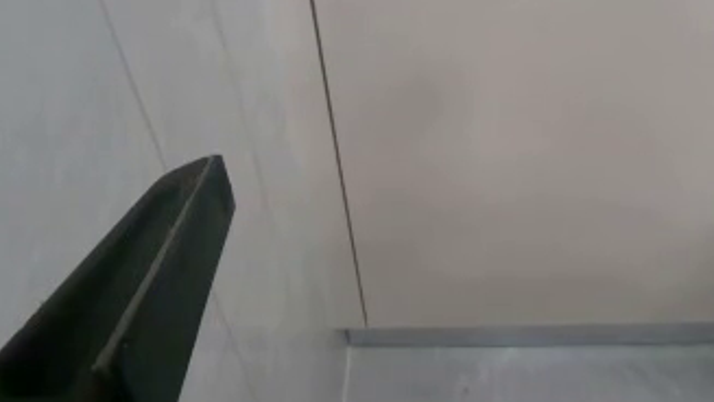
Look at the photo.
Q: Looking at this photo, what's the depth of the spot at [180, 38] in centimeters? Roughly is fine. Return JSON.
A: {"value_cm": 34}
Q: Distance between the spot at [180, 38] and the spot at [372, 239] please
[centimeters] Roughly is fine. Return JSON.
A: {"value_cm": 34}
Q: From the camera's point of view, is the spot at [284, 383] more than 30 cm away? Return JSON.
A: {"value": true}
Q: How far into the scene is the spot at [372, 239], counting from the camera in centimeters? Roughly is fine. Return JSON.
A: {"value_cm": 65}
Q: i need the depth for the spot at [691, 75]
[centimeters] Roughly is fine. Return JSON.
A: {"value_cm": 48}
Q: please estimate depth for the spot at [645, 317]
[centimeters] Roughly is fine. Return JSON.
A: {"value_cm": 69}
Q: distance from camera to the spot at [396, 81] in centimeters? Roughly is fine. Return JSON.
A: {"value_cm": 52}
